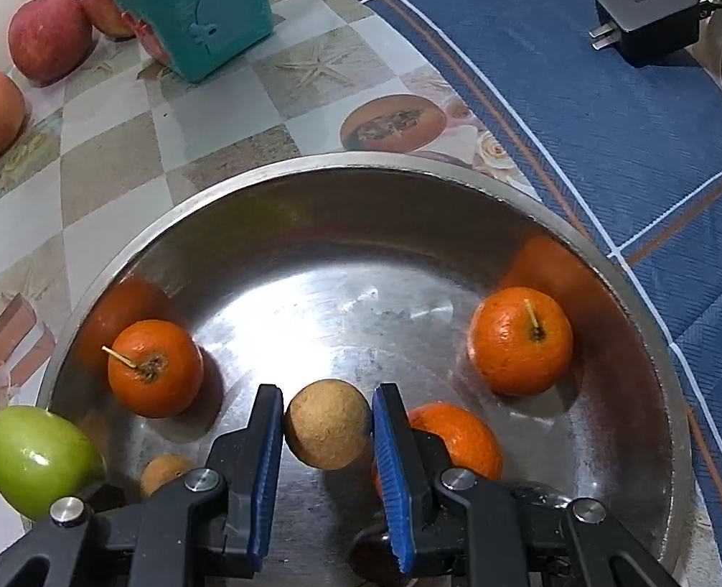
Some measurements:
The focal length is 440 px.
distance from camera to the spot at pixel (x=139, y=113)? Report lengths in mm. 225 millimetres
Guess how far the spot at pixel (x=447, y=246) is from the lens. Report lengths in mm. 166 millimetres
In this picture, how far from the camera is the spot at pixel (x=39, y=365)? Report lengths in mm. 171 millimetres
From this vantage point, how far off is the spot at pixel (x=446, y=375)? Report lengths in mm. 160 millimetres
